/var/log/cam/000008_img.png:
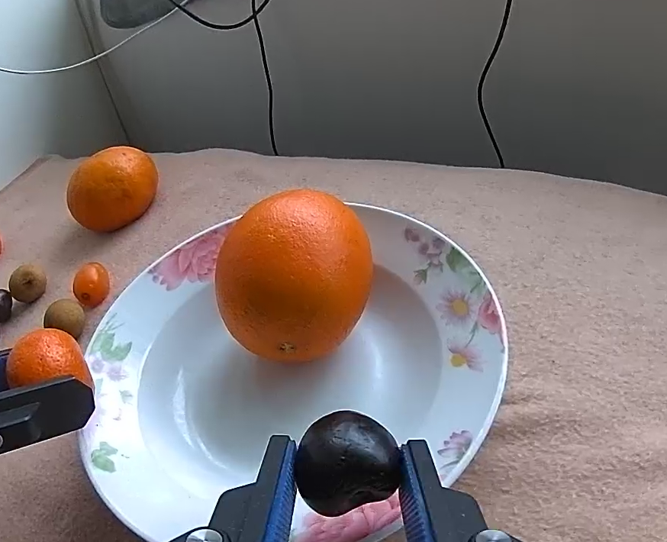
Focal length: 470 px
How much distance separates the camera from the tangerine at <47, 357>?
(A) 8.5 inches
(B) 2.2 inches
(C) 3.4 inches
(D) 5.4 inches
(D)
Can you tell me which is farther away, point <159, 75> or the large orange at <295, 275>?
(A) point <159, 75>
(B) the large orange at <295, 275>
(A)
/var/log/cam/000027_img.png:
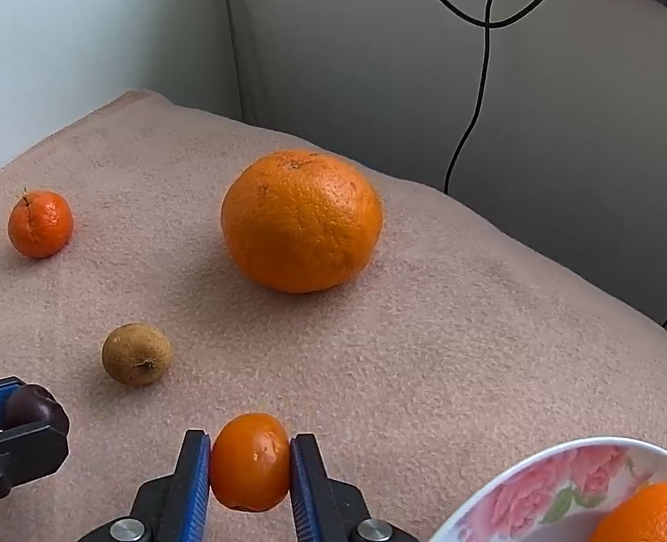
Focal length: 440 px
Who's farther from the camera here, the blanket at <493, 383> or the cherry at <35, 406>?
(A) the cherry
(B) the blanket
(B)
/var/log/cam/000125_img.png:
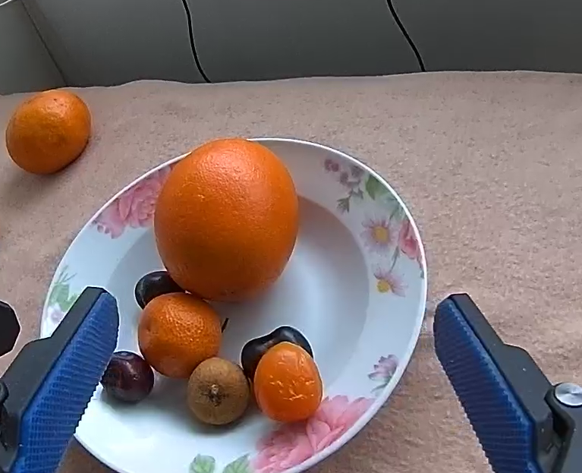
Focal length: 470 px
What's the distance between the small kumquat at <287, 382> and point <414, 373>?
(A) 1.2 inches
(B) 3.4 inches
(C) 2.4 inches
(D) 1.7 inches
(C)
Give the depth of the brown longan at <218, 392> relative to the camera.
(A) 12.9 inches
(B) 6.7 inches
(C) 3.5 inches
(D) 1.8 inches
(B)
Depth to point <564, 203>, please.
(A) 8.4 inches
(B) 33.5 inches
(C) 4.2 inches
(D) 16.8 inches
(A)
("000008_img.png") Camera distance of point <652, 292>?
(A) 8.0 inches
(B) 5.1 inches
(A)
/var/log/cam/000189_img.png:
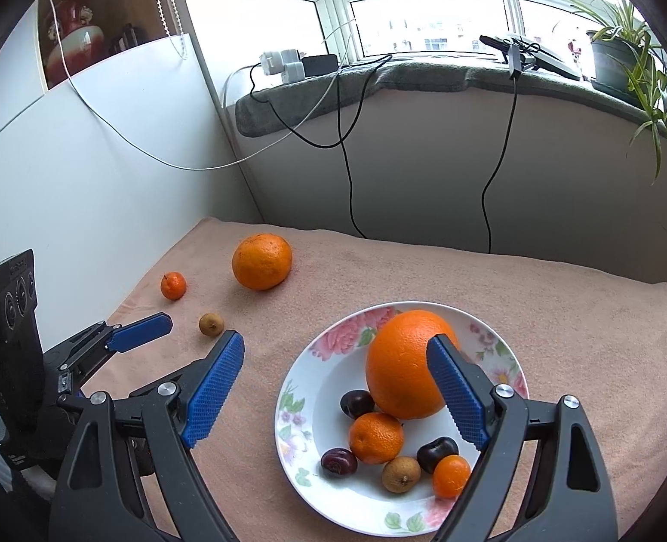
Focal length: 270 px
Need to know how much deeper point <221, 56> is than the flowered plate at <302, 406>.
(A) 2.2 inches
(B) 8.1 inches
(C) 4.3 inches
(B)
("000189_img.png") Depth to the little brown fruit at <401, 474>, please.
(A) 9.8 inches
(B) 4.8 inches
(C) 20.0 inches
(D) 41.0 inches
(B)
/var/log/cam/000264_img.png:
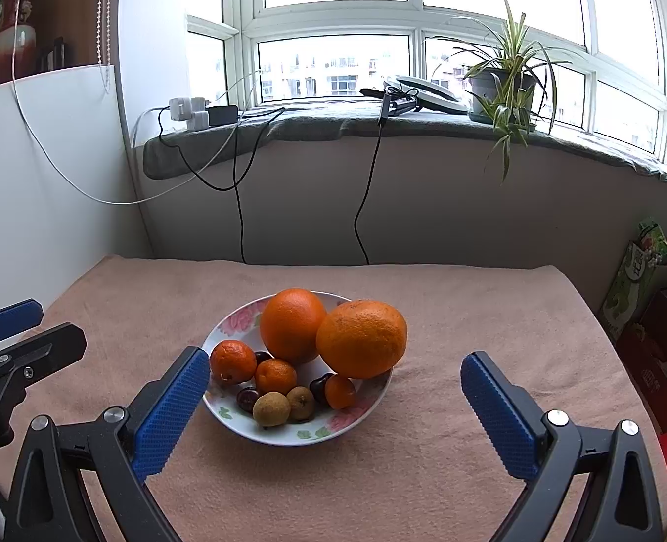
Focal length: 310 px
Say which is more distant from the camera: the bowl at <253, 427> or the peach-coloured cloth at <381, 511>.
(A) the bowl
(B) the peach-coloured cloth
(A)
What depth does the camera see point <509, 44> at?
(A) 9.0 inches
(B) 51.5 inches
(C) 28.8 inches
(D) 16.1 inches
(D)
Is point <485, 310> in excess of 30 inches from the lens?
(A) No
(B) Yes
(A)
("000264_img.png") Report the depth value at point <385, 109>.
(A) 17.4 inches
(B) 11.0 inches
(A)
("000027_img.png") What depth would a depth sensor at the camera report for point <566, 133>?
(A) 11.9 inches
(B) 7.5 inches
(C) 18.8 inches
(A)
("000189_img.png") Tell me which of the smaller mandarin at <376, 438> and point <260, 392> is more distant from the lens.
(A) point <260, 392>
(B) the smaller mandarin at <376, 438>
(A)
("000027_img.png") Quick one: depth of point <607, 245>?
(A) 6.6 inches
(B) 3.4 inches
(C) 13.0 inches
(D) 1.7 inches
(C)
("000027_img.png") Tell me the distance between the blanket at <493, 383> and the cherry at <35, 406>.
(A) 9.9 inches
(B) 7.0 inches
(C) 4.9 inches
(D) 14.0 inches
(B)
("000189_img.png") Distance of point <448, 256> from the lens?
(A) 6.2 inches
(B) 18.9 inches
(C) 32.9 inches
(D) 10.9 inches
(D)
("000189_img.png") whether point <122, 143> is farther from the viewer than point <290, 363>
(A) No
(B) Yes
(B)
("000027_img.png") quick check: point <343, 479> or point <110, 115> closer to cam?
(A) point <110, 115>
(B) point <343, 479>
(B)
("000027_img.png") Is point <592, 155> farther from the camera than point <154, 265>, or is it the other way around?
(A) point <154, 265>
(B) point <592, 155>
(B)
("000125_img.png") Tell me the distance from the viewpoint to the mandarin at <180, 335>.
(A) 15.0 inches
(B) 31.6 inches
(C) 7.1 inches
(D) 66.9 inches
(C)
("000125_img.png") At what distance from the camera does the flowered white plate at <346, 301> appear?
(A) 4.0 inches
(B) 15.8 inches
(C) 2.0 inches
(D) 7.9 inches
(D)
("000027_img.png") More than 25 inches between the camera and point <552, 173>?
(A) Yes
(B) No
(B)
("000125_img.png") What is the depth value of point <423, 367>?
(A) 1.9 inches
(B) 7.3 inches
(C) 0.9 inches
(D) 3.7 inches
(B)
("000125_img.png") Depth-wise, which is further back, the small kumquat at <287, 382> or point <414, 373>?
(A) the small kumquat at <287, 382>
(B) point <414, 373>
(B)
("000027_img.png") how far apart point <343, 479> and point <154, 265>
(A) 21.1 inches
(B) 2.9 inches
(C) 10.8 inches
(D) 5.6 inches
(D)
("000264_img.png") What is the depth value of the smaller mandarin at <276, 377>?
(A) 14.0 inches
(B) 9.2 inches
(B)
